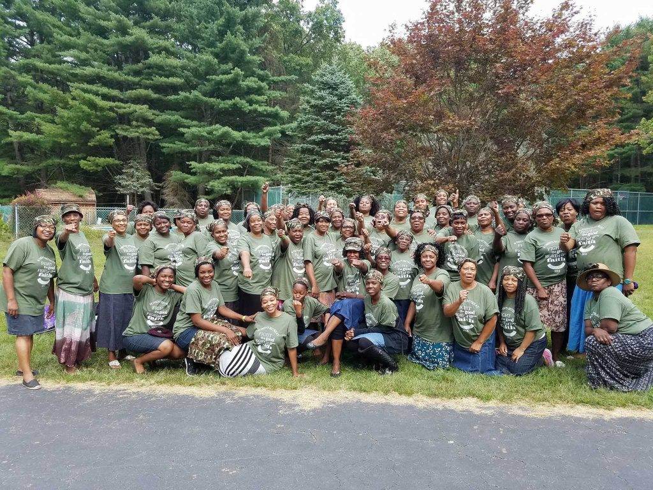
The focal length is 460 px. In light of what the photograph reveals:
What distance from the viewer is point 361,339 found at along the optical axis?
211 inches

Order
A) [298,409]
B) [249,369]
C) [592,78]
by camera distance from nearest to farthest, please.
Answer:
[298,409] → [249,369] → [592,78]

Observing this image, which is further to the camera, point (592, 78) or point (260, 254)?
point (592, 78)

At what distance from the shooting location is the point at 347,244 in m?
5.76

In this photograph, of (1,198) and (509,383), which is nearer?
(509,383)

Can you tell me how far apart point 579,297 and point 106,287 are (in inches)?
223

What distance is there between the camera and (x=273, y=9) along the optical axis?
3300cm

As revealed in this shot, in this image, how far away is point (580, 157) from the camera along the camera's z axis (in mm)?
10352

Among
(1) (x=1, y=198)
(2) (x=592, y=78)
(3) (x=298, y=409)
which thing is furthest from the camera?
(1) (x=1, y=198)

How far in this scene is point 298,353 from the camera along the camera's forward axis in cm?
582

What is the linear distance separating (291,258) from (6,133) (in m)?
28.4

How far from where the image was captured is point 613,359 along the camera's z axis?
4672 millimetres

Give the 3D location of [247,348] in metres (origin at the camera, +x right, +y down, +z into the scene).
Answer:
(-0.92, 1.20, 5.38)

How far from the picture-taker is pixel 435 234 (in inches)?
244

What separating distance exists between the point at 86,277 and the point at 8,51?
2897cm

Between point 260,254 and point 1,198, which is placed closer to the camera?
point 260,254

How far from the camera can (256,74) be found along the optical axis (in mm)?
24156

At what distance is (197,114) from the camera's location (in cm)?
2494

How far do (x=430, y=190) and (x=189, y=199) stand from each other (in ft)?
59.9

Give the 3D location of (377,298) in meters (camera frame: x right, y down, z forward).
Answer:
(0.59, 0.62, 5.44)

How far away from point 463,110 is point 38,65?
23292 mm

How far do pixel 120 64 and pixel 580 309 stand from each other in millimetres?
28014

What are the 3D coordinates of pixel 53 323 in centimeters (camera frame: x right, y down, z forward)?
(-379, 109, 646)
